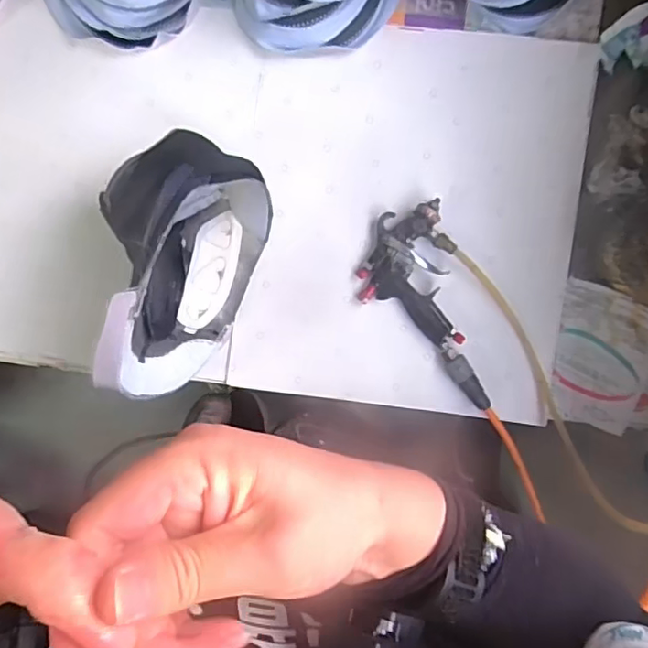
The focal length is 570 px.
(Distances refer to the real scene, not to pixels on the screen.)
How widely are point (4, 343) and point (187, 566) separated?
2.178 ft

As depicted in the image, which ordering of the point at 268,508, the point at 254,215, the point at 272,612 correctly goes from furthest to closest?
1. the point at 254,215
2. the point at 272,612
3. the point at 268,508

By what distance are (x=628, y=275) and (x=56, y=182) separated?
0.685 m

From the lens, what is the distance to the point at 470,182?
71.9cm

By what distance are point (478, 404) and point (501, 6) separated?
1.585 feet

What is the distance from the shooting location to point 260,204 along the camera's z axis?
67.4cm

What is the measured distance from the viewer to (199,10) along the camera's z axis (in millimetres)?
718

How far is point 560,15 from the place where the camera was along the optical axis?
2.273 ft

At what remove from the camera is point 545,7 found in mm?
688

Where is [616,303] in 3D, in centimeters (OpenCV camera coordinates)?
(34.1, -2.4, 66.8)

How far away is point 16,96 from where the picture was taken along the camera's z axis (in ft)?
2.349

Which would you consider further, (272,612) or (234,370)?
(234,370)

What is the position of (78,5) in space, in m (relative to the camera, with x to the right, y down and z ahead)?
(-0.300, -0.388, 0.699)

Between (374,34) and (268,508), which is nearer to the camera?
(268,508)

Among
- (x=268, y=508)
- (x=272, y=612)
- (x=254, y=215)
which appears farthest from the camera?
(x=254, y=215)

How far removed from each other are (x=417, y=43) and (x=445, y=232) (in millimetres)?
234

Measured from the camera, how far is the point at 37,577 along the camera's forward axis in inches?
6.79

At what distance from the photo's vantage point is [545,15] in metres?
0.694

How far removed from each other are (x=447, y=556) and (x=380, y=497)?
0.196 feet

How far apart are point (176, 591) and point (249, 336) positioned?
541 mm

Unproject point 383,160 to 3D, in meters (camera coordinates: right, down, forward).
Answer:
(0.075, -0.204, 0.714)

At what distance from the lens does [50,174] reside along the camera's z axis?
71.7 cm
